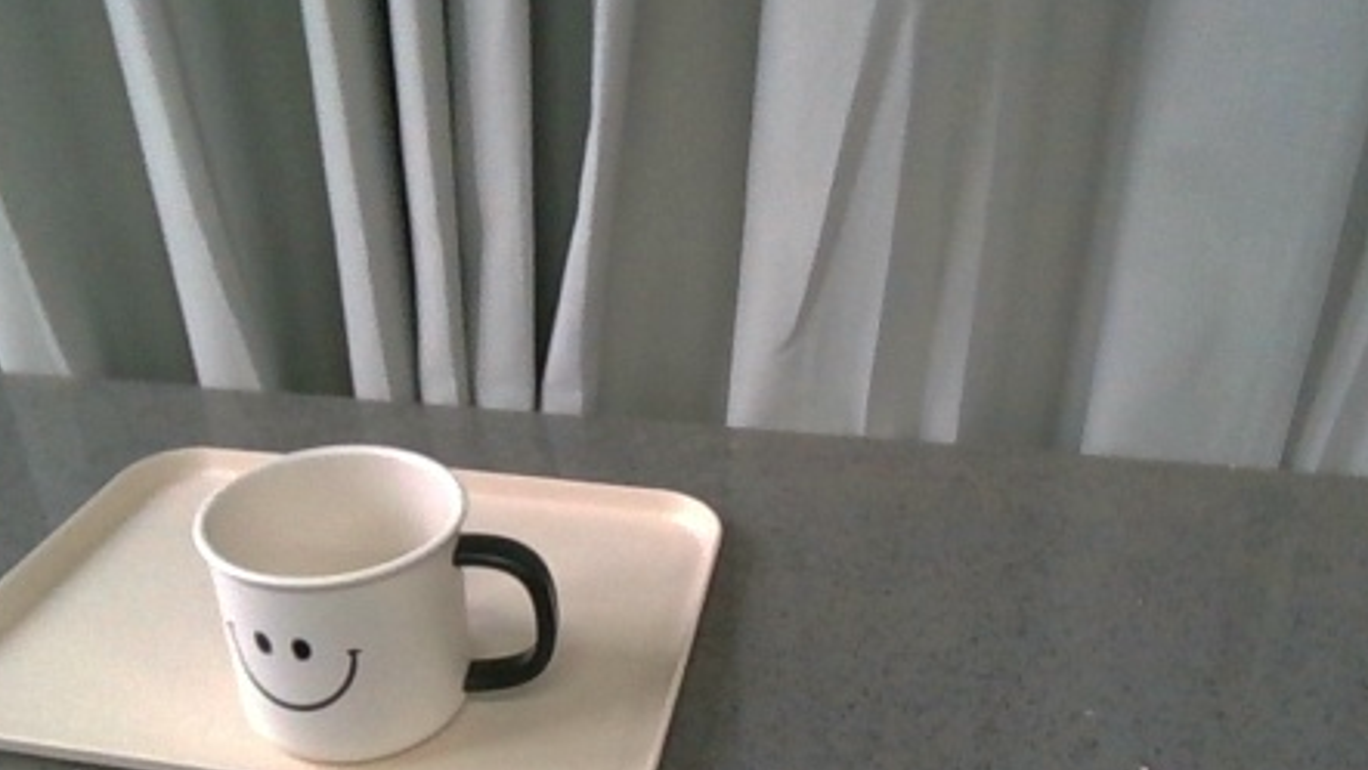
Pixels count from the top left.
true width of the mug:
10.7 centimeters
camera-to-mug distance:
47.0 centimeters
